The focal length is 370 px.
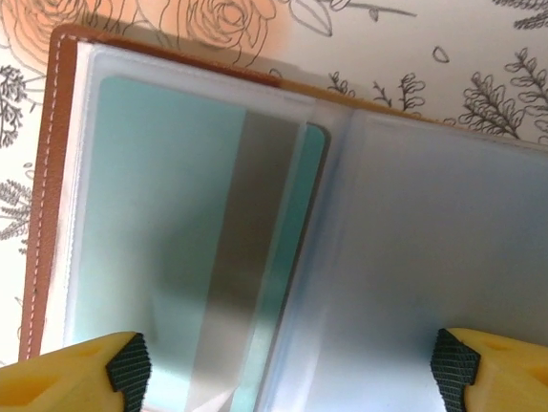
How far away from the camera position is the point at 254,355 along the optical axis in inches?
3.92

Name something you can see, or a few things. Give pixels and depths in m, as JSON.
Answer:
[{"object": "card holder", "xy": [47, 196], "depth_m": 0.107}, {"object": "teal credit card", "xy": [161, 196], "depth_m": 0.092}]

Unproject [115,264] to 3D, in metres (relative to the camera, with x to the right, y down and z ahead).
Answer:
(-0.042, 0.015, 0.099)

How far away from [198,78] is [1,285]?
9.5 centimetres

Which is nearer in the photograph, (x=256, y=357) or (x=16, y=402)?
(x=16, y=402)

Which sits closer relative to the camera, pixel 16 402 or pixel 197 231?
pixel 16 402

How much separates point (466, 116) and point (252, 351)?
3.11 inches

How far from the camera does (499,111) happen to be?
0.269 ft

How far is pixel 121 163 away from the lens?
9.3 centimetres

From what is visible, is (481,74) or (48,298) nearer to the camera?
(481,74)

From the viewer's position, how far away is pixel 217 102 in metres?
0.085

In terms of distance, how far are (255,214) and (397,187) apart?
0.111ft

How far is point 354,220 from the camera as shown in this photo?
0.288 ft

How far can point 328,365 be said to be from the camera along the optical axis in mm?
97

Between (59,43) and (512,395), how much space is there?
12.8 cm

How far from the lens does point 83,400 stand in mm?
67

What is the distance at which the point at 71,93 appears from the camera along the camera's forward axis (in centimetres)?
9.8

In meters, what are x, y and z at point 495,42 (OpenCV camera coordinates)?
(0.049, -0.036, 0.079)
